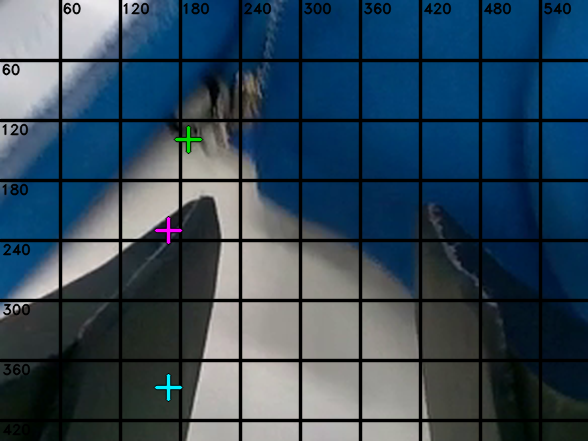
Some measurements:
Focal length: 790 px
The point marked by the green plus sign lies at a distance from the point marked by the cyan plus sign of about 0.10 m.
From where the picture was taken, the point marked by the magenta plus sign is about 0.13 m away.
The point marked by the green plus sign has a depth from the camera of 0.20 m.
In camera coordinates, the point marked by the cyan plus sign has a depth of 0.12 m.
